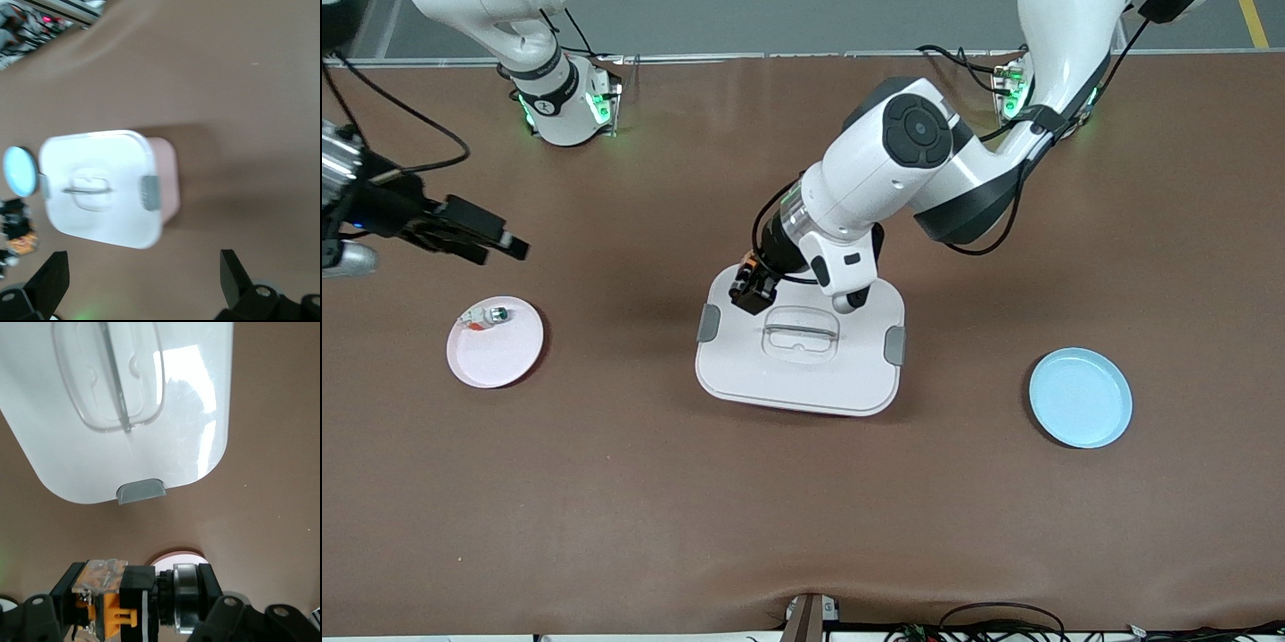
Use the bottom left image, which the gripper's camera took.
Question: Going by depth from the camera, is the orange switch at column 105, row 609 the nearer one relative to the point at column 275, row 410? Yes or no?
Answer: Yes.

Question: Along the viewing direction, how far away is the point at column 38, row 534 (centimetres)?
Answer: 56.6 cm.

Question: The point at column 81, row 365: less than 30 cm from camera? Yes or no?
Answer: Yes.

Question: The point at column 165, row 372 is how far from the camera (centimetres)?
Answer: 25.9 cm.

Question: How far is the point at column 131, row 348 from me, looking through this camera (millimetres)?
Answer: 241 mm.

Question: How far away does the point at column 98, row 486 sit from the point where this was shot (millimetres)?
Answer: 330 mm.

